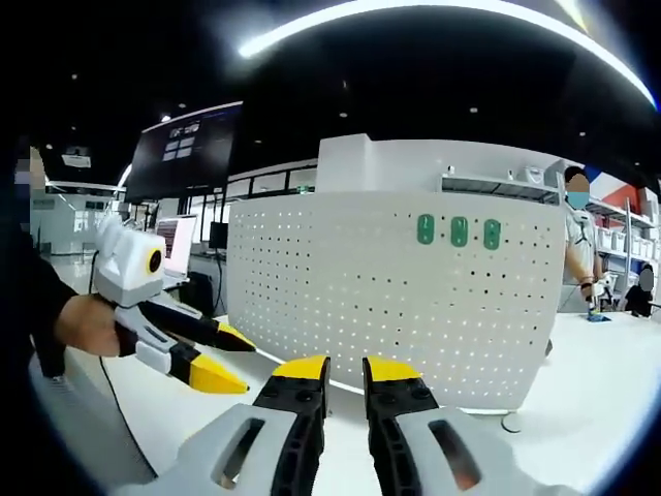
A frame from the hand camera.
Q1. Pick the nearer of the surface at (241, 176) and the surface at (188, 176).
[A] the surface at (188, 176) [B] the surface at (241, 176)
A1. [A] the surface at (188, 176)

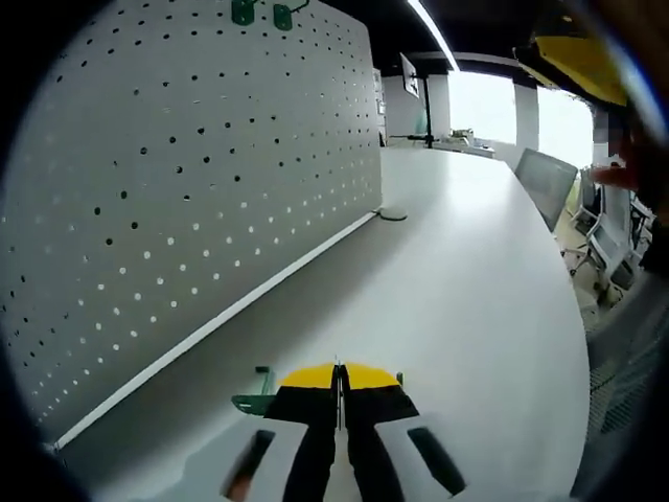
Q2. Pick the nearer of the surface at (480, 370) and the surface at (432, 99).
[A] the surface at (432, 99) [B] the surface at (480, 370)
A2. [B] the surface at (480, 370)

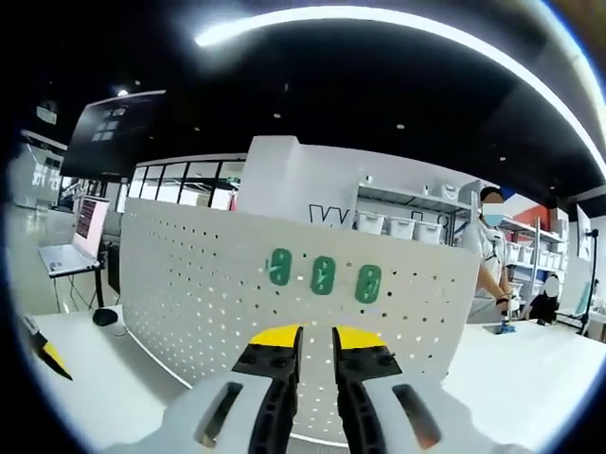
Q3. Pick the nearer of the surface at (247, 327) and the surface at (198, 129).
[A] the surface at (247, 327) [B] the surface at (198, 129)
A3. [A] the surface at (247, 327)

